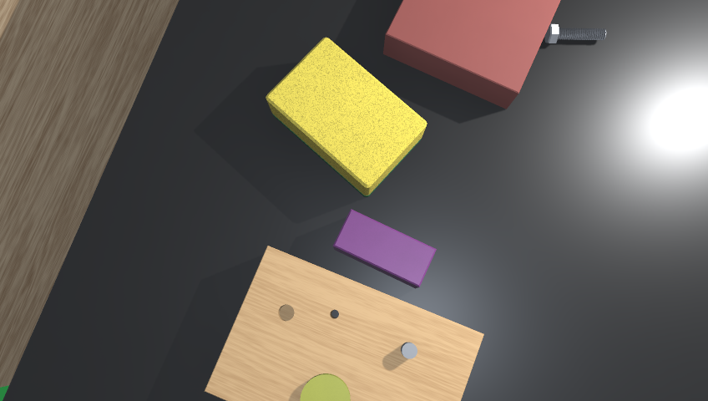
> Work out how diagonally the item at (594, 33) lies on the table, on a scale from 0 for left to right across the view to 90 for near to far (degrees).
1
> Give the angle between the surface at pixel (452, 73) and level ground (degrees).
90
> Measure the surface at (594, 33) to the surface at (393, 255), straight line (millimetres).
259
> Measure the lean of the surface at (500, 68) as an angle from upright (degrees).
90
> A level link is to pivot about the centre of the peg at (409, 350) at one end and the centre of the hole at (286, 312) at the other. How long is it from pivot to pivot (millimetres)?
93
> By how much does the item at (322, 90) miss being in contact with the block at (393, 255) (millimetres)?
18
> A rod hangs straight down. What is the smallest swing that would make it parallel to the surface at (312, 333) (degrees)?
90
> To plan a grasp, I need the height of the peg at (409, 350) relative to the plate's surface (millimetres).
10
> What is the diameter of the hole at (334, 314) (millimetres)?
7
